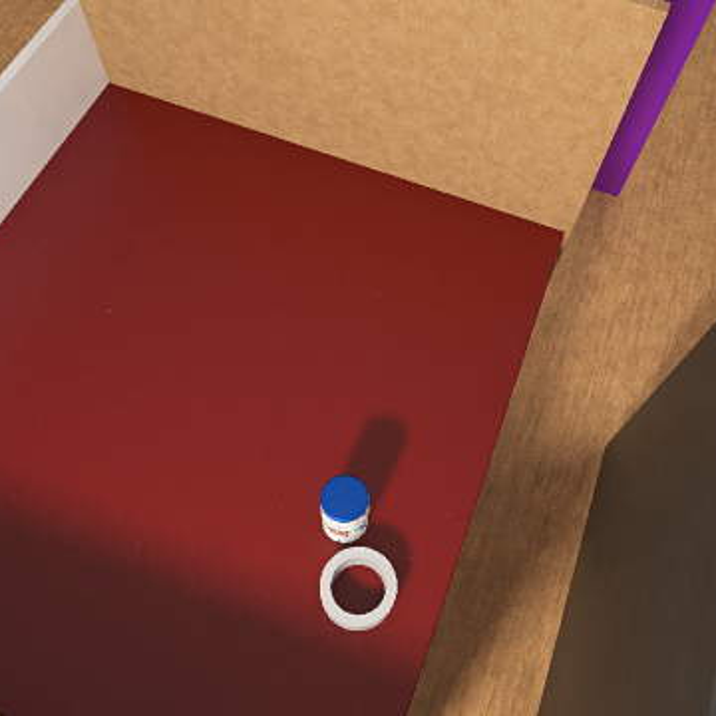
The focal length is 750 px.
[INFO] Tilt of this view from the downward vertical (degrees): 27
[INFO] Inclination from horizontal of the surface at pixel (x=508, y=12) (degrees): 90
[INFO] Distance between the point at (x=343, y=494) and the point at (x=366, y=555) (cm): 10
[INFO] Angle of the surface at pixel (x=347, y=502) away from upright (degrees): 90
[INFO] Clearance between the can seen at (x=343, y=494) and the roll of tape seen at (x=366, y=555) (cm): 2
